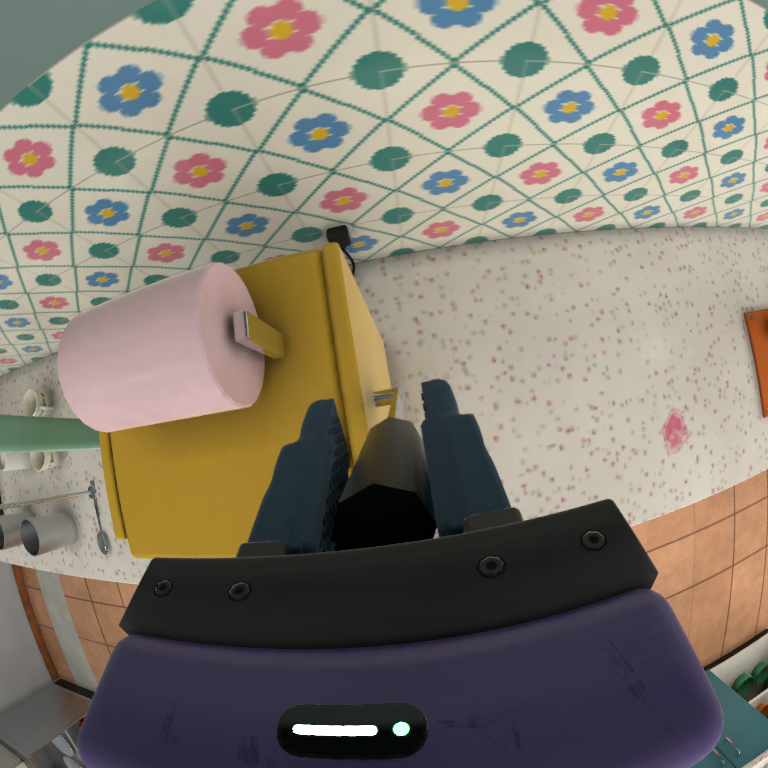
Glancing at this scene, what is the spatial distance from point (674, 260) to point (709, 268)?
116 millimetres

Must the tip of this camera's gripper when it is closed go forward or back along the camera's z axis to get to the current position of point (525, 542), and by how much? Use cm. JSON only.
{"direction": "back", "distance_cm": 9.5}

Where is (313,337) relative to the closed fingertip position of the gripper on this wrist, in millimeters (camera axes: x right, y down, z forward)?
(-55, -51, 145)

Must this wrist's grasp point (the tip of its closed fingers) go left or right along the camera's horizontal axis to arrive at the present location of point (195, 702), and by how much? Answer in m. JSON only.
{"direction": "left", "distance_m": 0.027}

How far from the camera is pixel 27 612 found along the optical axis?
5.172 ft

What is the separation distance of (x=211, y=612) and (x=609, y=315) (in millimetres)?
814

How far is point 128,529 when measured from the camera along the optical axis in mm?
298

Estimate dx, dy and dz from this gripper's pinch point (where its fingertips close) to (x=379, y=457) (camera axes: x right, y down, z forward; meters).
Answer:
(-0.001, 0.008, -0.036)

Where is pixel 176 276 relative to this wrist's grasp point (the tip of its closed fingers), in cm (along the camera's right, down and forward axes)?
(-13.4, -8.4, 6.8)

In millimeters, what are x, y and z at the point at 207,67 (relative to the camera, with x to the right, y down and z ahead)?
(-156, -280, 239)

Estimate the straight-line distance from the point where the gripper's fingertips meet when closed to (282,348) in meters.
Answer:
0.167

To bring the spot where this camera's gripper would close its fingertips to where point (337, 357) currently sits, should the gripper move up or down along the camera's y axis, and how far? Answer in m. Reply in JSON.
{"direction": "up", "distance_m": 0.035}

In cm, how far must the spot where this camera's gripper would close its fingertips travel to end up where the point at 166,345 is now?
13.7

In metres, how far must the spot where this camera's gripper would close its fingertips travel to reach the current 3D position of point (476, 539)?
0.094

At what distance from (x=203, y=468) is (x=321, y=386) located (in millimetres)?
124

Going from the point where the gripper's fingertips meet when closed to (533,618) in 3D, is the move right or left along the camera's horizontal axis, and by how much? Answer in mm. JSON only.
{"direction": "right", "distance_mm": 22}

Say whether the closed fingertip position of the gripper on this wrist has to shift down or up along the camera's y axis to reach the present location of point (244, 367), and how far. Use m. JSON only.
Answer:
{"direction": "up", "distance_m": 0.026}

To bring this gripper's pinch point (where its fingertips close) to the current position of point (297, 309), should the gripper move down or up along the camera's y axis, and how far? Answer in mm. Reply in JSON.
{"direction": "up", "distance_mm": 74}

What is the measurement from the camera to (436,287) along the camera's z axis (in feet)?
2.369

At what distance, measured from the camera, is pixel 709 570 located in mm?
1326
